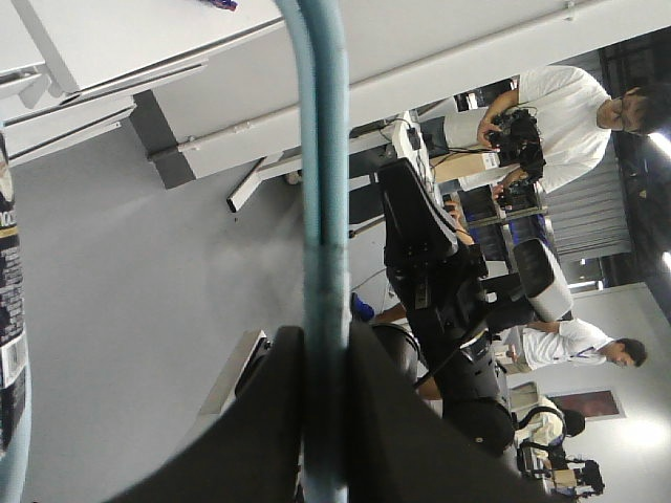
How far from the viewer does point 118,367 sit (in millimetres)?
1355

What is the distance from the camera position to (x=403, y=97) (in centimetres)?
141.0

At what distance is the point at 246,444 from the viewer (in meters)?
0.071

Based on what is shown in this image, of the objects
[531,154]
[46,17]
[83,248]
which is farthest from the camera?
[531,154]

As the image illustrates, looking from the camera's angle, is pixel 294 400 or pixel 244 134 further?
pixel 244 134

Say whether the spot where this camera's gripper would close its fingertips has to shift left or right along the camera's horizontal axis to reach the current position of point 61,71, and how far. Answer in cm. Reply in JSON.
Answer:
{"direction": "left", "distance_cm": 21.5}

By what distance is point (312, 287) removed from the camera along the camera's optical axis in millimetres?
102

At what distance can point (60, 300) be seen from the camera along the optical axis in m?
1.228

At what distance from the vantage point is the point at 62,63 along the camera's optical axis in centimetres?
43.1

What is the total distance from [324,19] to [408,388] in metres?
0.065

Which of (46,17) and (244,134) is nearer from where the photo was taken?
(46,17)

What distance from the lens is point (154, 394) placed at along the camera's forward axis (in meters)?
1.456

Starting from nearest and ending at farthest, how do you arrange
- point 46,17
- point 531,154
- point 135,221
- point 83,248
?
point 46,17 → point 83,248 → point 135,221 → point 531,154

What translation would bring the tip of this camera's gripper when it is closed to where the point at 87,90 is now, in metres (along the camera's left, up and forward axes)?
(0.203, 0.151, 0.335)

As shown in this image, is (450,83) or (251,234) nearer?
(450,83)

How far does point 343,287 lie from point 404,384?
0.022 meters

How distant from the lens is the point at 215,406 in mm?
547

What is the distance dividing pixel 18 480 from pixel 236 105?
1.402m

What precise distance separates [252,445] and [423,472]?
2.3 cm

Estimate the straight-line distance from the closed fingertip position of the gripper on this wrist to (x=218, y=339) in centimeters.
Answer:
174.7

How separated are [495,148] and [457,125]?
7.10 inches

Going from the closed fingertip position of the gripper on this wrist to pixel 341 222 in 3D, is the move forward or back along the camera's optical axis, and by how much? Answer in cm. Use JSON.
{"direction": "back", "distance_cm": 1.9}

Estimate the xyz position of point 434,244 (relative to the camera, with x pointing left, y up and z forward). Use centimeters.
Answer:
(-8.3, -1.1, 38.2)

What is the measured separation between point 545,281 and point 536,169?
1.951 meters

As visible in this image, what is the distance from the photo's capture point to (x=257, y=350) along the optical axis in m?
0.606

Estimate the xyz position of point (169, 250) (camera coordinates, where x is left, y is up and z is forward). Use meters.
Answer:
(0.479, -0.067, 1.643)

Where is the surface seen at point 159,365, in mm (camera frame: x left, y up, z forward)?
(462, -389, 1499)
